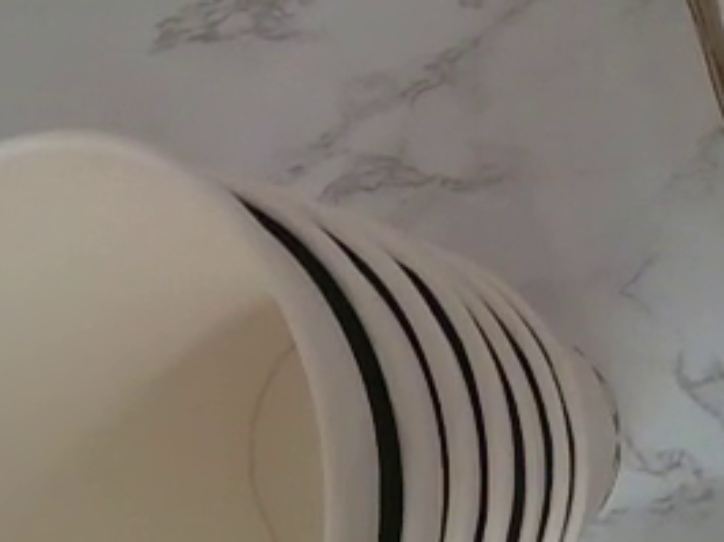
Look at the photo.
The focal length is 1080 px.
Prompt: distance from camera to the surface at (93,205)? (Unit: cm) Reply in plain English.
Response: From where the picture was taken, the surface at (93,205) is about 15.1 centimeters away.

Prompt: distance from camera to the surface at (330,194)? (Unit: cm) Reply in plain English.
Response: From where the picture was taken, the surface at (330,194) is about 35.2 centimeters away.

Prompt: distance from camera to the cream cups at (153,415)? (Unit: cm) Reply in plain English.
Response: From where the picture was taken, the cream cups at (153,415) is about 19.6 centimeters away.

Prompt: distance from camera to the surface at (513,9)? (Unit: cm) Reply in plain English.
Response: From where the picture was taken, the surface at (513,9) is about 33.3 centimeters away.

Prompt: distance from camera to the surface at (624,216)? (Unit: cm) Reply in plain English.
Response: From where the picture was taken, the surface at (624,216) is about 31.3 centimeters away.

Prompt: distance from camera to the surface at (417,281)? (Unit: cm) Reply in plain English.
Response: From where the picture was taken, the surface at (417,281) is about 16.3 centimeters away.

Prompt: With the surface at (31,448) as zero, what's the depth of the surface at (556,456)? (Unit: cm) Reply in plain English.
Response: How much farther the surface at (556,456) is than the surface at (31,448) from the camera: 2.8 centimeters.

